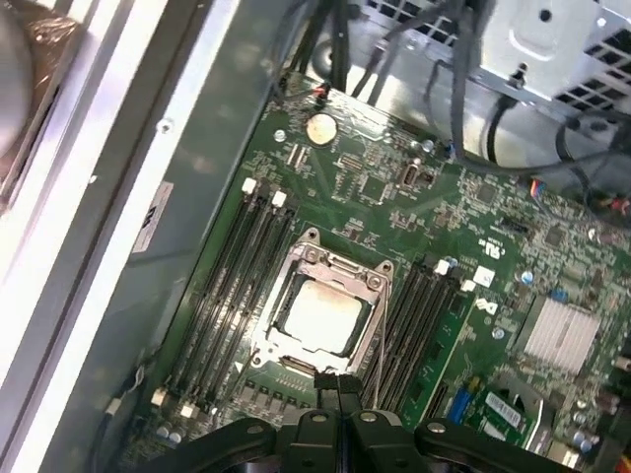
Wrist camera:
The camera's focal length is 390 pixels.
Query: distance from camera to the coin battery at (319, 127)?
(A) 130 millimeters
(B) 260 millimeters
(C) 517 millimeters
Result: (B)
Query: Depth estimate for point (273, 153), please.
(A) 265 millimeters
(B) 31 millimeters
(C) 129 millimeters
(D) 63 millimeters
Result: (A)
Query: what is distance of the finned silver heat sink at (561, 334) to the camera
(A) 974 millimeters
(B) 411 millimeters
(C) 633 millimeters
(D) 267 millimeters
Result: (D)
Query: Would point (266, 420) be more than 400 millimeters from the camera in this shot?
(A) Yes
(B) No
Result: (B)
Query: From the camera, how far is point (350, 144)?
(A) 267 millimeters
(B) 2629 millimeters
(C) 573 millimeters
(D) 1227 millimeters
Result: (A)
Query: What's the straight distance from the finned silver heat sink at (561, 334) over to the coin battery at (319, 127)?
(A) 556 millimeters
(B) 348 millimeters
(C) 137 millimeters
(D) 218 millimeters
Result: (D)
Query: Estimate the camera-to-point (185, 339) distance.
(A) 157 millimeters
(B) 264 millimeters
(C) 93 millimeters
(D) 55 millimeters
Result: (B)
